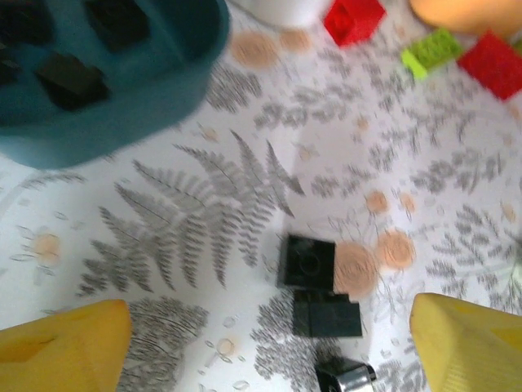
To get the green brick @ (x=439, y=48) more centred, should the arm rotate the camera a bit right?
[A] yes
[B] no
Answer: [A] yes
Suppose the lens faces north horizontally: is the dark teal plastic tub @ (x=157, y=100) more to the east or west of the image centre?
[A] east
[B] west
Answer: [B] west
